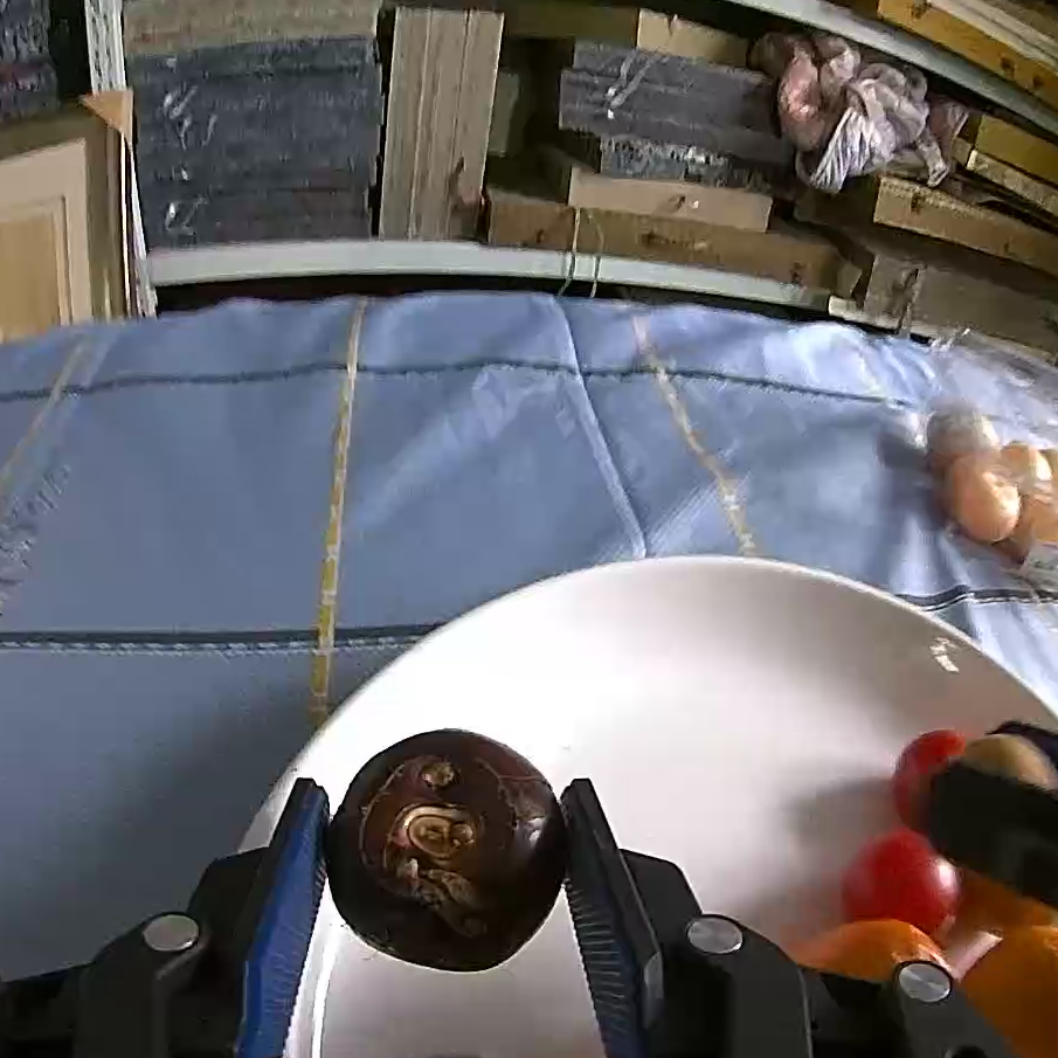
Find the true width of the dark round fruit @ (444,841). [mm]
37 mm

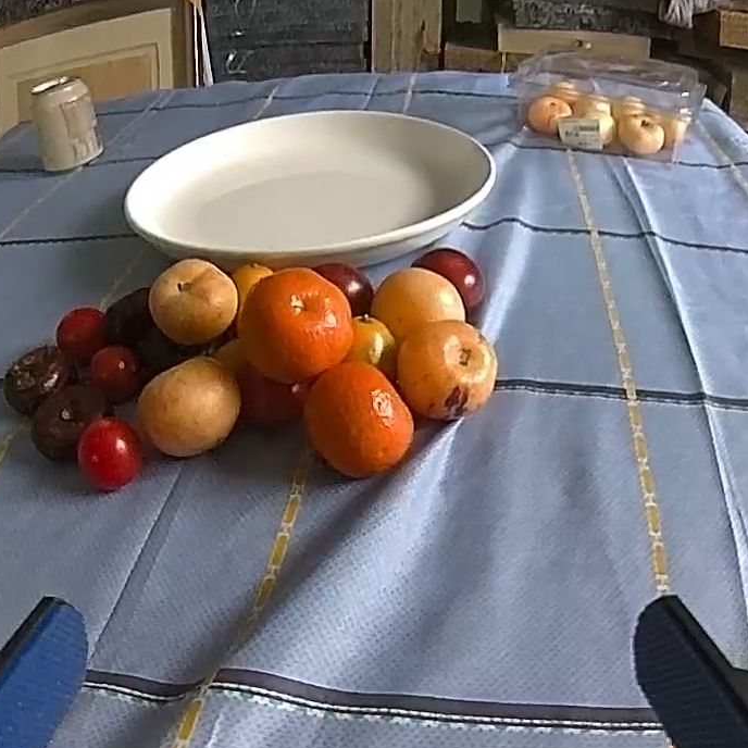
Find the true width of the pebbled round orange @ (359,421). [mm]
40 mm

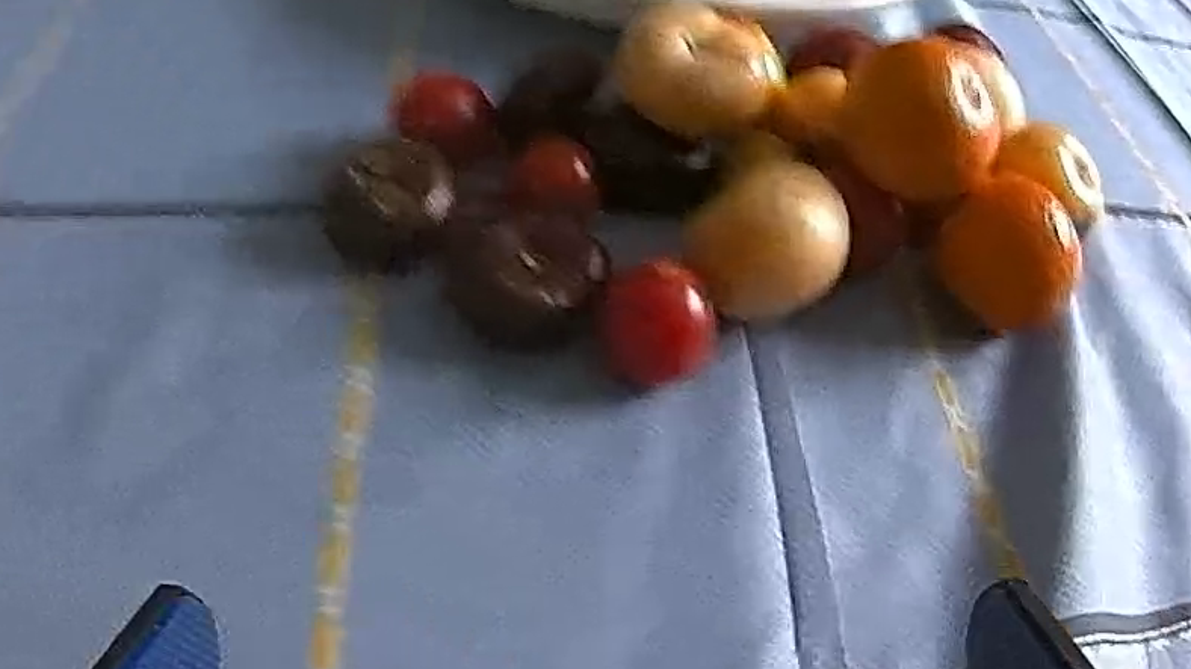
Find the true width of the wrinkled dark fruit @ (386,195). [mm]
37 mm

